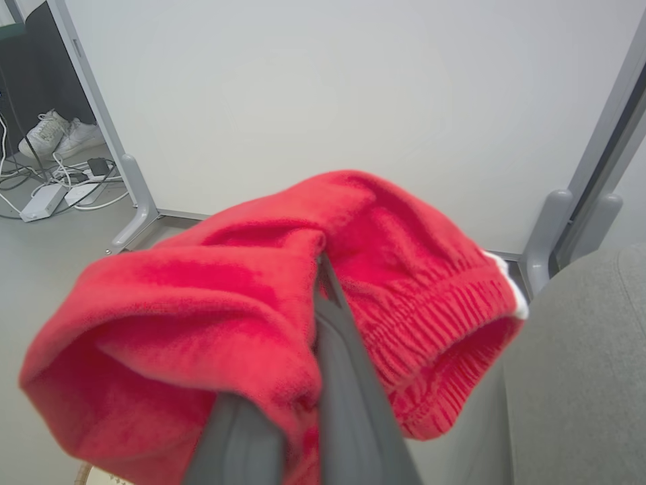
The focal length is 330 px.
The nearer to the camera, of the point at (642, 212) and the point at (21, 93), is the point at (642, 212).
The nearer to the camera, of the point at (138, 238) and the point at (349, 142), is the point at (349, 142).
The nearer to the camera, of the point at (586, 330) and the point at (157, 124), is the point at (586, 330).
